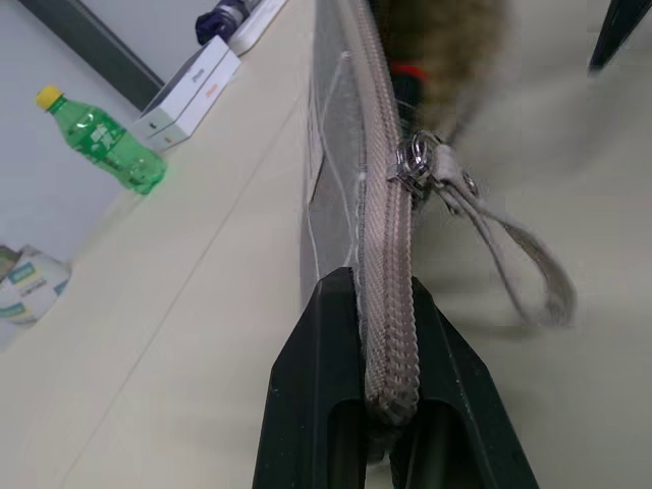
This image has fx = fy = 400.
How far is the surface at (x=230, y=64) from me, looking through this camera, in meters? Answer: 0.60 meters, roughly.
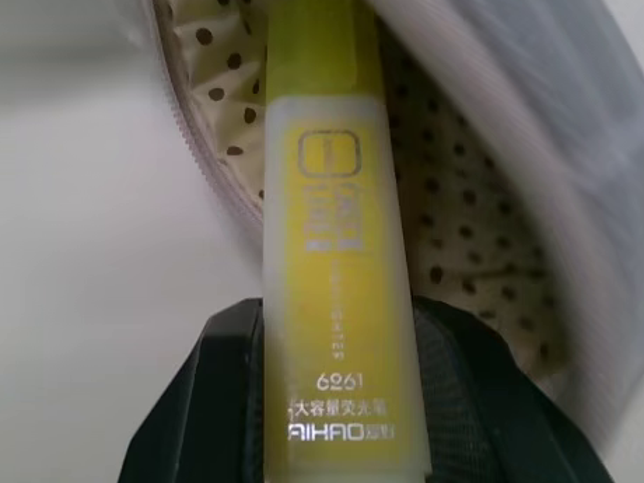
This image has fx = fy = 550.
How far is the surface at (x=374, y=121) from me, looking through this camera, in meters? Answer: 0.10 meters, roughly.
